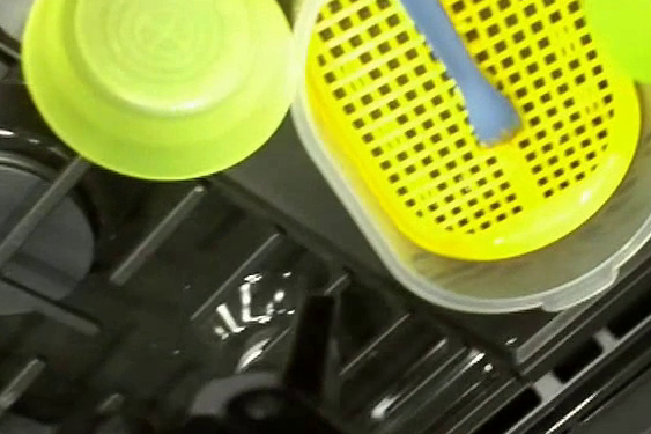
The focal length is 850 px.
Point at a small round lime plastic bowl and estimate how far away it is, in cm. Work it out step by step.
Position in the image: (156, 41)
Edges: (22, 69), (289, 45)
Size in pixels = √((289 - 22)² + (69 - 45)²) = 268 px
Physical size ≈ 11.8 cm
Distance from the camera = focal length · physical size / size in pixels = 850 · 11.8 / 268 = 37.4 cm
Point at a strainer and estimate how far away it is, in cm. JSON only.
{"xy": [480, 203], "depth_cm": 50.3}
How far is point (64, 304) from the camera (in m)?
0.517
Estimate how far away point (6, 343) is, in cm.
52.8
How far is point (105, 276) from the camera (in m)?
0.520
